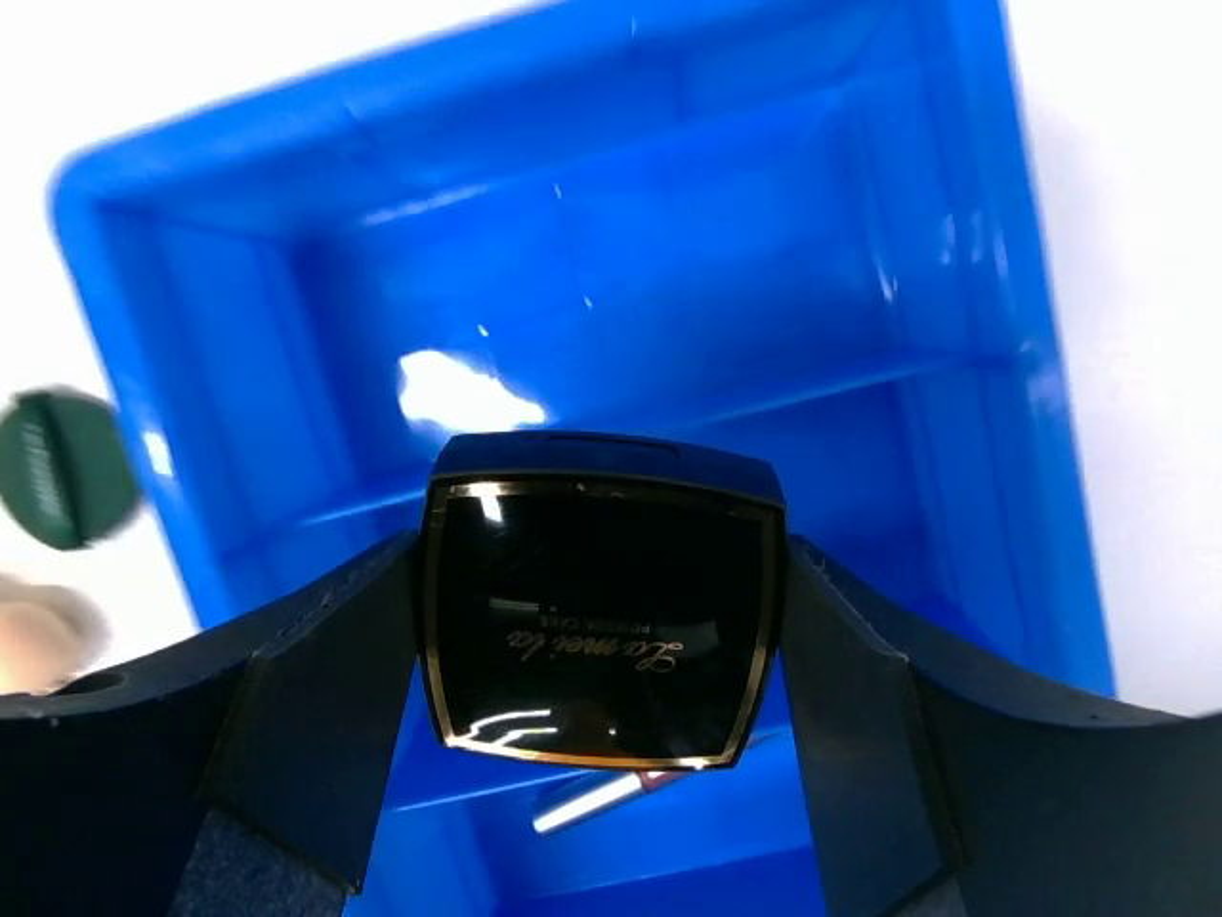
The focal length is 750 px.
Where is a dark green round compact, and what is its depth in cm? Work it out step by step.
Pixel: (69, 491)
Edge pixels: (69, 390), (69, 549)
Apparent span = 549 - 390 = 159 px
True span ≈ 5.4 cm
Distance = focal length × true span / apparent span = 750 × 5.4 / 159 = 25.5 cm
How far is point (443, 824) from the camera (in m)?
0.24
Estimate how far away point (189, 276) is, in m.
0.18
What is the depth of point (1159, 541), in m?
0.25
